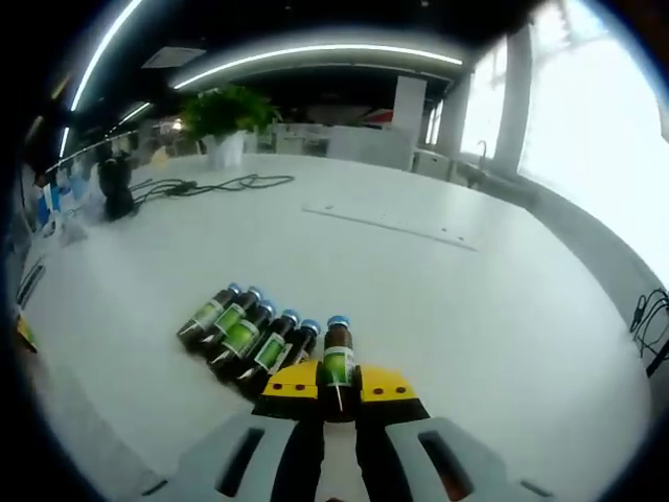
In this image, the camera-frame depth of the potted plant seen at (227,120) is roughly 528 mm.
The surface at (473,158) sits 2365 mm from the camera.
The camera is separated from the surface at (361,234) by 302 mm.
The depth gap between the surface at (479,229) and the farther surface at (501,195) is 776 mm.
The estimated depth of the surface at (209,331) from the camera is 127 mm.
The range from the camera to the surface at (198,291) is 176 mm.
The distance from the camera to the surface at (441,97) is 3686 mm.
